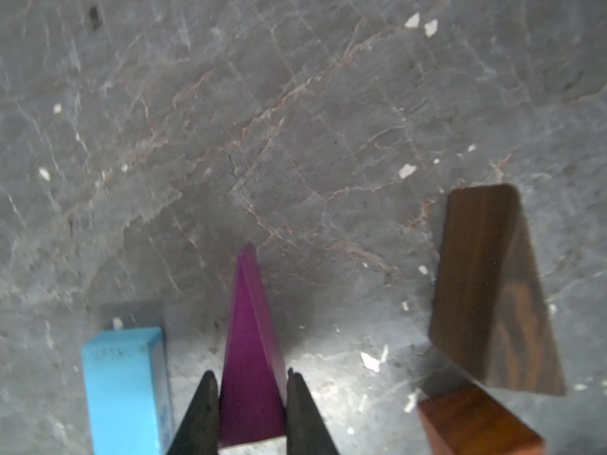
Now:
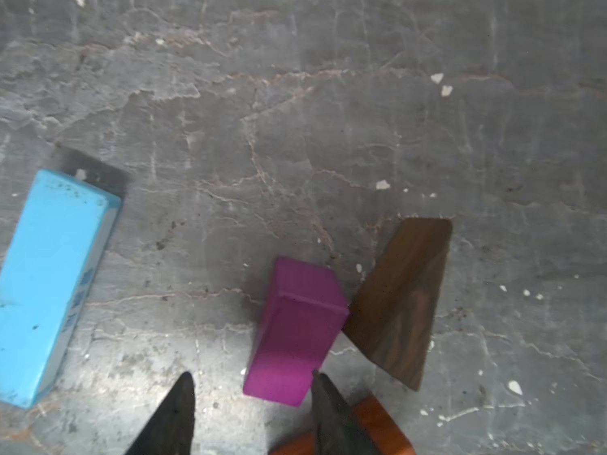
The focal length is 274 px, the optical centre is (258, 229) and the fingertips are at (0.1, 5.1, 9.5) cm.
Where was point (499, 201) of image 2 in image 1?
[560, 107]
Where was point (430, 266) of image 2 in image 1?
[510, 250]
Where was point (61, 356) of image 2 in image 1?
out of view
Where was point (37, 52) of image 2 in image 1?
[35, 240]
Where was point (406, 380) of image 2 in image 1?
[545, 389]
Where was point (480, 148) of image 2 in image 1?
[504, 64]
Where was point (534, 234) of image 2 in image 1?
out of view
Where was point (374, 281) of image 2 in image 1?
[448, 279]
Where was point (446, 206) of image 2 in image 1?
[494, 150]
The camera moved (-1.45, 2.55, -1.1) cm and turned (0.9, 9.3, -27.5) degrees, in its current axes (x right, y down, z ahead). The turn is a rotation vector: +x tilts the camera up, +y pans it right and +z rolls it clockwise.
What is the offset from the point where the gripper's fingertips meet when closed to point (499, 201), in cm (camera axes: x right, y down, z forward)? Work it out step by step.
Match in image 1: (560, 107)
Lens distortion: small
With the camera's turn undone = (560, 107) rotated by (-0.9, -9.3, 27.5) degrees = (493, 250)
Disparity in y = 250 − 201 = 49 px
Pixels from centre = 250 − 229 = 21 px
Depth = (focal length × move down − pixels from centre × move ahead) ÷ disparity = (274 × 2.55 − 21 × (-1.1)) ÷ 49 = (698.7 − (-23.1)) ÷ 49 = 721.8 ÷ 49 = 14.7 cm
Right of the camera = (x − centre x) × depth ÷ focal length = (499 − 258) × 14.7 ÷ 274 = 12.9 cm
Down from the camera = (y − centre y) × depth ÷ focal length = (201 − 229) × 14.7 ÷ 274 = -1.5 cm
Offset = (right, down, depth) − fingertips = (12.9, -1.5, 14.7) − (0.1, 5.1, 9.5) = (12.8, -6.6, 5.2) cm
Between the fingers? no
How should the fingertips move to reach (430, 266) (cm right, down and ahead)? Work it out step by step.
Match in image 1: (510, 250)
Lens distortion: small
With the camera's turn undone = (510, 250) rotated by (-0.9, -9.3, 27.5) degrees = (407, 343)
Disparity in y = 343 − 266 = 77 px
Pixels from centre = 343 − 229 = 114 px
Depth = (focal length × move down − pixels from centre × move ahead) ÷ disparity = (274 × 2.55 − 114 × (-1.1)) ÷ 77 = (698.7 − (-125.4)) ÷ 77 = 824.1 ÷ 77 = 10.7 cm
Right of the camera = (x − centre x) × depth ÷ focal length = (430 − 258) × 10.7 ÷ 274 = 6.7 cm
Down from the camera = (y − centre y) × depth ÷ focal length = (266 − 229) × 10.7 ÷ 274 = 1.4 cm
Offset = (right, down, depth) − fingertips = (6.7, 1.4, 10.7) − (0.1, 5.1, 9.5) = (6.6, -3.7, 1.2) cm
Between the fingers? no
